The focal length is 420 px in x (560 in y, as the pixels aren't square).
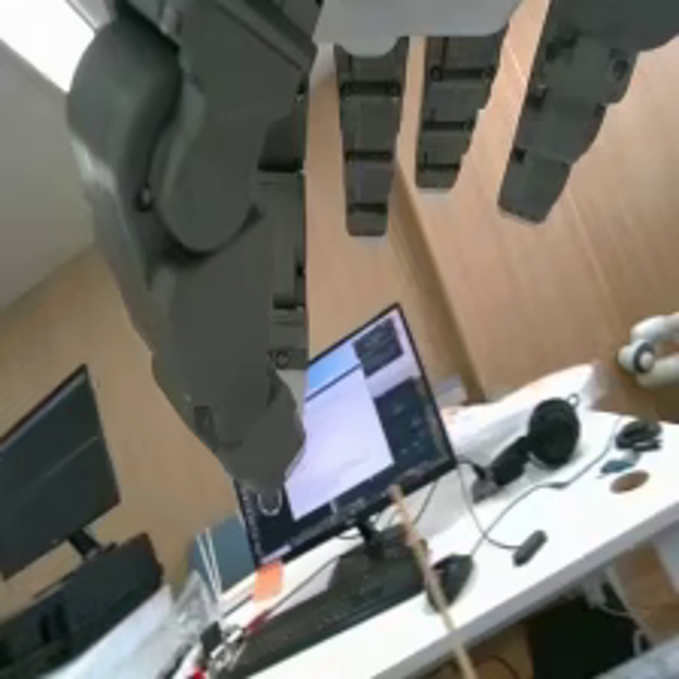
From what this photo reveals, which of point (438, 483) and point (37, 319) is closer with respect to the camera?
point (438, 483)

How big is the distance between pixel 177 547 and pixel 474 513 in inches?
98.26

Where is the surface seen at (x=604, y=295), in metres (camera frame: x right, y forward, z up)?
(1.493, 2.360, 0.184)

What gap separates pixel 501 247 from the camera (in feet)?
8.070

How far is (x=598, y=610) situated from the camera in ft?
2.952

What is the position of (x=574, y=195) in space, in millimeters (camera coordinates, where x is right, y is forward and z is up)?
(1452, 2598, 678)

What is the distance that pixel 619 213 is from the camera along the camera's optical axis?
100.69 inches

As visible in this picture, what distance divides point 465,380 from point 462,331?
0.964 ft

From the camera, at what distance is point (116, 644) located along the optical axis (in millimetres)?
1067

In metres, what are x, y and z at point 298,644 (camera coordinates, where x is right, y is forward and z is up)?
(-0.088, 0.797, -0.445)

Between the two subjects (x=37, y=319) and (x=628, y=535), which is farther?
(x=37, y=319)

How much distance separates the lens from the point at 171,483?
2852 mm

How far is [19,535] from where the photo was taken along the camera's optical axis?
1.280m

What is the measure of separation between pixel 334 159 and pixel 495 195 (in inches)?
43.48

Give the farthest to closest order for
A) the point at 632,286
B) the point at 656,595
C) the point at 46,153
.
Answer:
1. the point at 632,286
2. the point at 46,153
3. the point at 656,595

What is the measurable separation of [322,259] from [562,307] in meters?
1.512

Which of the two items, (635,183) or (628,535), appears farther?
(635,183)

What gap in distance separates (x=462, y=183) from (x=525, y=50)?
31.08 inches

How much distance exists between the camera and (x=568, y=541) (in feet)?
2.073

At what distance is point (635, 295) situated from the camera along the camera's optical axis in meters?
2.512

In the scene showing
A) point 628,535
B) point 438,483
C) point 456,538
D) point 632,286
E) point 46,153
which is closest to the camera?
point 628,535

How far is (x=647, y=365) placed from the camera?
216.0 centimetres

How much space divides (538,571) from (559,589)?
3.2cm
